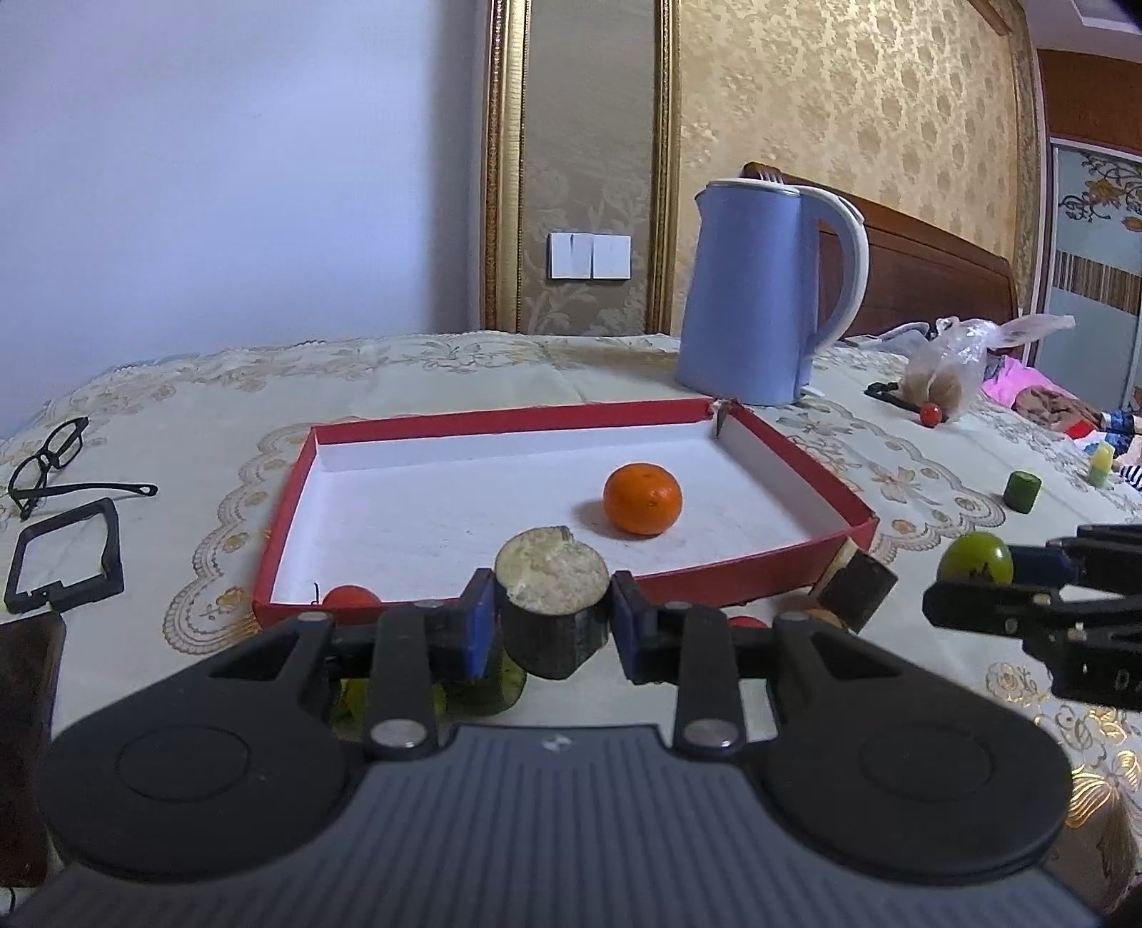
Query: If the arm was aimed at the green tomato at pixel [981, 555] but stopped at the orange at pixel [640, 494], on which side of its target did it miss, left or right?
Result: left
Query: Taking x as the pixel column, increasing rightward, which object would argmax over x return: the orange at pixel [640, 494] or the green tomato at pixel [981, 555]?
Result: the green tomato
Query: Which would you need a bigger bag to carry, the orange at pixel [640, 494] or the blue kettle?
Result: the blue kettle
Query: First claim: the blue kettle is nearer the camera than the orange at pixel [640, 494]. Second claim: the orange at pixel [640, 494] is nearer the camera than the blue kettle. Which is false, the second claim or the first claim?
Result: the first claim
Query: With the orange at pixel [640, 494] in the right hand and the blue kettle in the left, each pinched across its width, which hand has the smaller gap between its fingers, left arm or right arm?
Result: right arm
Query: Suppose the photo is turned upside down. Does the green tomato at pixel [981, 555] end up nearer the top than the blue kettle?
Result: yes
